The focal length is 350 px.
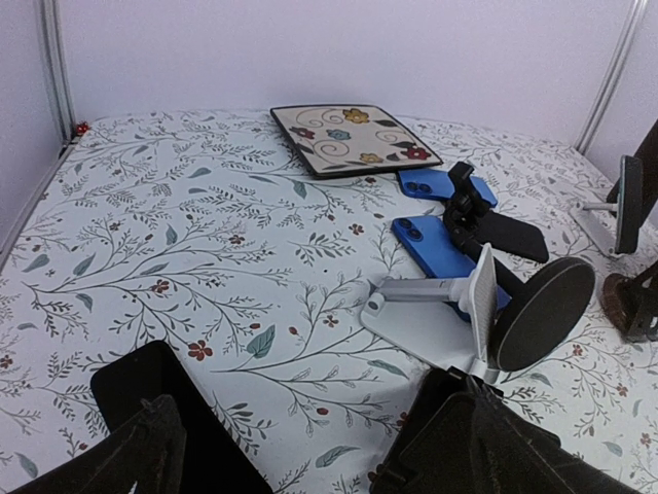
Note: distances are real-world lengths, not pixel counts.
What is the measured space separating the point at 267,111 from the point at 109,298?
16.89 inches

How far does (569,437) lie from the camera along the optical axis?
22.0 centimetres

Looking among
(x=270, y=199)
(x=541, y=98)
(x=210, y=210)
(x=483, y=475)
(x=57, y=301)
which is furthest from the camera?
(x=541, y=98)

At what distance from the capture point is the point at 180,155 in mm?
444

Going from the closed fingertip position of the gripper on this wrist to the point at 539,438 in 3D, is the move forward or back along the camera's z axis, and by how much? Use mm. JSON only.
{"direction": "back", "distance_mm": 30}

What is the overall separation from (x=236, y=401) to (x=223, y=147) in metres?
0.357

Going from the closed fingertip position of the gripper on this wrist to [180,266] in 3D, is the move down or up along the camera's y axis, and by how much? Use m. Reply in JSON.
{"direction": "up", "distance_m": 0.030}

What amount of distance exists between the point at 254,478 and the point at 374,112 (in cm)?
58.0

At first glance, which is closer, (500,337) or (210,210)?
(500,337)

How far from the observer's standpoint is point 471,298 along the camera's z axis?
0.687ft

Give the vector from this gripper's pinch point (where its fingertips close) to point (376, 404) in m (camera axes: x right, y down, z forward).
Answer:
(0.037, 0.068, 0.145)

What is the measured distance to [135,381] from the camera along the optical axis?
21.2cm

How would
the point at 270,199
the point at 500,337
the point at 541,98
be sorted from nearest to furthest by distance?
1. the point at 500,337
2. the point at 270,199
3. the point at 541,98

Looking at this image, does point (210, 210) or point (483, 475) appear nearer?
point (483, 475)

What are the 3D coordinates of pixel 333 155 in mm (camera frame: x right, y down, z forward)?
(11, -118, 470)

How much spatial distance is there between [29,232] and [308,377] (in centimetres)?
35.0

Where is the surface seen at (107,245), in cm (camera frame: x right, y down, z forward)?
(-22.3, 0.3, 31.1)

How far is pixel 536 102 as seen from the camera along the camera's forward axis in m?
0.670

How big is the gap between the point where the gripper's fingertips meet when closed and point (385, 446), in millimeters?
157

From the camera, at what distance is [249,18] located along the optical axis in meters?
0.472

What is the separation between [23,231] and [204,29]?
1.307 feet

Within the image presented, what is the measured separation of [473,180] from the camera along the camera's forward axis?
488 mm

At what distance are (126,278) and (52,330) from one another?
8.6 cm

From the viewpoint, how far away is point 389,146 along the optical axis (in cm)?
51.9

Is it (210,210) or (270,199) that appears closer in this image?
(210,210)

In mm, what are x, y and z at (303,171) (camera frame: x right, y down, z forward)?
(-29, -92, 452)

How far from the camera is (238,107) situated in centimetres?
57.7
